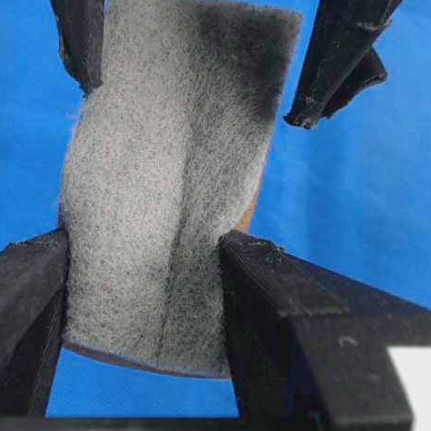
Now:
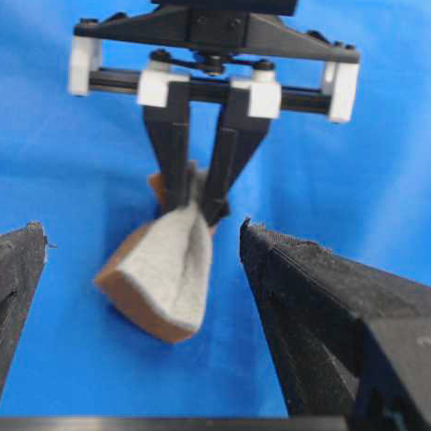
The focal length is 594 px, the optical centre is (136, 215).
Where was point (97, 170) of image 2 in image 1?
hidden
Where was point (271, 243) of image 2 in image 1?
on the gripper
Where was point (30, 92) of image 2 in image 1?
[26, 41]
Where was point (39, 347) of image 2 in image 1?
hidden
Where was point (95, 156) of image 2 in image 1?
hidden
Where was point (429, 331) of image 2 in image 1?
on the gripper
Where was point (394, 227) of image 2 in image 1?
out of view
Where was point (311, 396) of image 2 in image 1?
on the gripper
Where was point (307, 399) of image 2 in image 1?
on the gripper
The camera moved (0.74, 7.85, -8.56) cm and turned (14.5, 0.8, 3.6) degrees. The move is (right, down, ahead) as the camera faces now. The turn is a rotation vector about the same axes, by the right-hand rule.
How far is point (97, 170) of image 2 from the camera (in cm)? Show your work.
In image 1: hidden, so can't triangulate
Depth ≈ 38.3 cm
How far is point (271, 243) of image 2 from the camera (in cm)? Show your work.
In image 1: it moves with the camera, so can't triangulate
Depth ≈ 13.9 cm
